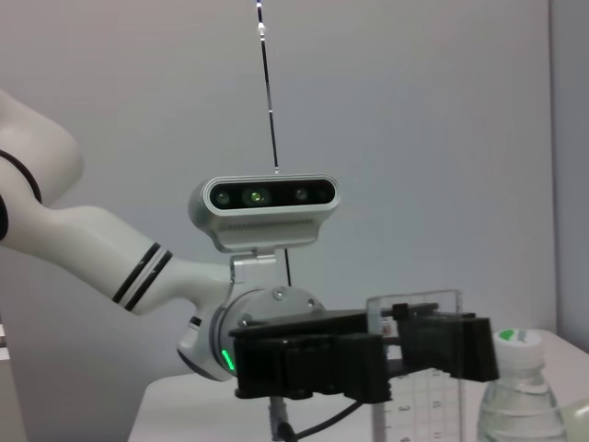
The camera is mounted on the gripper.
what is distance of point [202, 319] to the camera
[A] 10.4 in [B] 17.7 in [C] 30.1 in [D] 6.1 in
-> [B]
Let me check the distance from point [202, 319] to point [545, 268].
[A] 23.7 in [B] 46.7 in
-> [A]
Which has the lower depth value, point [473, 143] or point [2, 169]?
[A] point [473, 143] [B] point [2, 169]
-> [B]
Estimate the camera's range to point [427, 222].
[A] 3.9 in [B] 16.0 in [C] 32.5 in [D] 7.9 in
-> [C]
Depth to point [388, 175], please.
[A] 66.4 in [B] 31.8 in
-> [B]
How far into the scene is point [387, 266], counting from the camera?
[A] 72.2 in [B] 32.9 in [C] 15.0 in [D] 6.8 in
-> [B]
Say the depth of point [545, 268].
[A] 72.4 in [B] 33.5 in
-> [B]
